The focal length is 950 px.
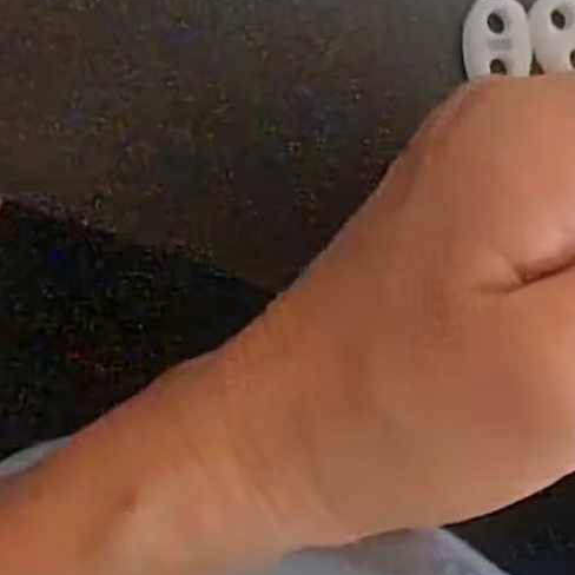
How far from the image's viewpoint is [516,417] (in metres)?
0.14

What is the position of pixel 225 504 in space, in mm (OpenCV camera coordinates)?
(-11, 38, 166)

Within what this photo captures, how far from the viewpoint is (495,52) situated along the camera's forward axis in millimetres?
210

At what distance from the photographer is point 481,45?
210 mm

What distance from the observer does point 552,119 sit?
0.476 feet

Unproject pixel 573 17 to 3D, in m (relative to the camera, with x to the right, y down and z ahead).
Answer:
(0.065, -0.062, 0.212)

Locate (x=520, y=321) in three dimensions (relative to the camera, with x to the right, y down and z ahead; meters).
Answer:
(0.035, 0.005, 0.140)

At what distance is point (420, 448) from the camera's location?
0.486 ft

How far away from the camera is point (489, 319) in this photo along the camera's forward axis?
0.469 ft

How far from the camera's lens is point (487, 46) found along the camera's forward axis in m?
0.21

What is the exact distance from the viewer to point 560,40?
212mm

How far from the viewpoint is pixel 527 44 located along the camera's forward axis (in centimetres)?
21.2
